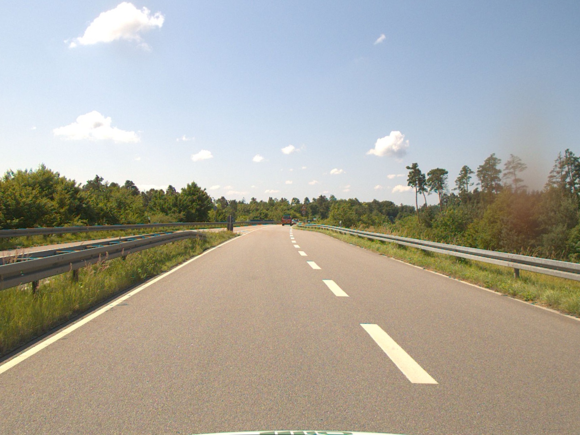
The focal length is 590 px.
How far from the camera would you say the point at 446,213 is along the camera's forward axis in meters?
80.2

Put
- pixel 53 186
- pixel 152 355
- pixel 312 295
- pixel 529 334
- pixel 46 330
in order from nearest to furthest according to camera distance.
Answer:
pixel 152 355
pixel 46 330
pixel 529 334
pixel 312 295
pixel 53 186

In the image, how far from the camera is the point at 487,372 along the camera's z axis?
232 inches

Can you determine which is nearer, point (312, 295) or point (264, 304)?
point (264, 304)

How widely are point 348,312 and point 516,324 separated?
252 cm

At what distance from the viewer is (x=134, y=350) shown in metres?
6.56

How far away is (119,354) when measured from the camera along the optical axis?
6.41 metres

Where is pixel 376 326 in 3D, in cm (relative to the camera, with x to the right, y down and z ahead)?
(122, 146, 832)

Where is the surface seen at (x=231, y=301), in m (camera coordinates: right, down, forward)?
(-1.05, 1.43, 10.44)

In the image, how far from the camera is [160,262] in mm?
16122

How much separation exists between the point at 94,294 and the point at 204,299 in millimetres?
1929

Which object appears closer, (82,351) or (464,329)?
(82,351)

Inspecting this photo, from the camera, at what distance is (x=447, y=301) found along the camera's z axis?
1109 centimetres

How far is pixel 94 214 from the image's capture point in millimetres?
51548

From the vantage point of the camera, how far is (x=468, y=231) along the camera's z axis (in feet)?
245

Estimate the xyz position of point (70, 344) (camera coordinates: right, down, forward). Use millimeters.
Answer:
(-2574, 1414, 6805)

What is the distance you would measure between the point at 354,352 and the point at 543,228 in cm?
5467

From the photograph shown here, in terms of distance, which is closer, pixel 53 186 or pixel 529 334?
pixel 529 334

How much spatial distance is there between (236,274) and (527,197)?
6360 cm

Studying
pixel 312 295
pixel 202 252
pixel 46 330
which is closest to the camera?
pixel 46 330

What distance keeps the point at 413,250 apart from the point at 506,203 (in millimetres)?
48119

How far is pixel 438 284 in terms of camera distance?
14.0 metres

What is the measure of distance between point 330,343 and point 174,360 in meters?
2.08
